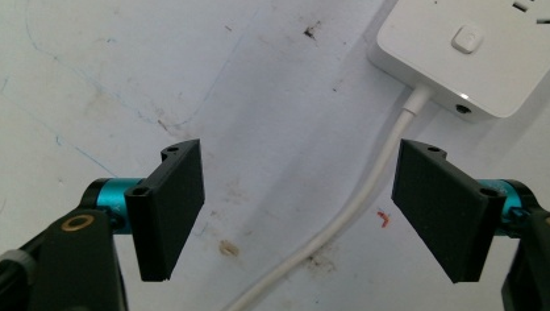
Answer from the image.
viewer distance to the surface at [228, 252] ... 213 mm
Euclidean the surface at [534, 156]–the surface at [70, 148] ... 334 mm
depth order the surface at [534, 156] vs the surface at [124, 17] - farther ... the surface at [124, 17]
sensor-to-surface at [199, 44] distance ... 209 mm
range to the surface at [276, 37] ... 200 mm
